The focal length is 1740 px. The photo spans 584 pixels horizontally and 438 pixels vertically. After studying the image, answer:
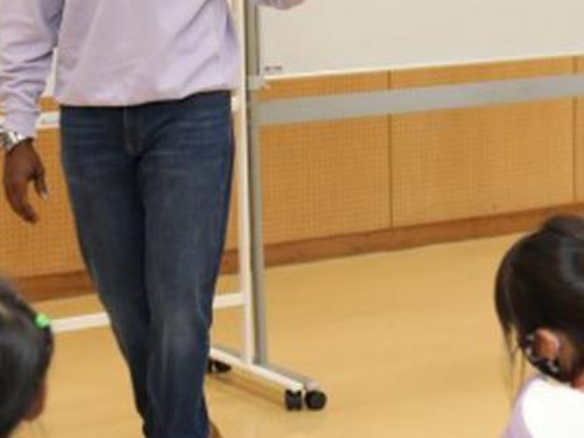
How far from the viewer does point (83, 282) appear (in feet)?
20.7

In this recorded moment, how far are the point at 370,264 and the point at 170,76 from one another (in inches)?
123

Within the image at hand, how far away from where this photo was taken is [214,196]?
3.72 metres

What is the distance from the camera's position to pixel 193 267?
369 centimetres

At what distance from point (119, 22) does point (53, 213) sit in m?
2.67

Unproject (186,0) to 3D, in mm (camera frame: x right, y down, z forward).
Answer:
(-219, -454, 3625)

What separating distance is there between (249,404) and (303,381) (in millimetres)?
166

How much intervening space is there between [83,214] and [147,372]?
14.7 inches

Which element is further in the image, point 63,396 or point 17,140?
point 63,396

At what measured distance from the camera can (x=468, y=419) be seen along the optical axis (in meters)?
4.72

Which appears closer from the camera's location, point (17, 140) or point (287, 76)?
point (17, 140)

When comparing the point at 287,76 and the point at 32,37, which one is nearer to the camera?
the point at 32,37

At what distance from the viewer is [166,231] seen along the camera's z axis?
12.1 feet

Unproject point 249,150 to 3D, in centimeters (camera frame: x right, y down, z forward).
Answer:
(-12, -19, 495)

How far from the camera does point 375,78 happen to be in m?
6.69

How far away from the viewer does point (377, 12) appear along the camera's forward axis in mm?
5145

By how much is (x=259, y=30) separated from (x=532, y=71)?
2.42 m

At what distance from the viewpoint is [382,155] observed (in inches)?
268

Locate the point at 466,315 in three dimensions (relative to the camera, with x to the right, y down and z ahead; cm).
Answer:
(58, 32, 583)

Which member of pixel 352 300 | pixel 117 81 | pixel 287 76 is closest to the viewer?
pixel 117 81

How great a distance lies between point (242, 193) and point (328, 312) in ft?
3.45

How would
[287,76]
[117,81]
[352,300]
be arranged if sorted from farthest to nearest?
[352,300] > [287,76] > [117,81]

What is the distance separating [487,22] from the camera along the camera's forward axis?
5385mm
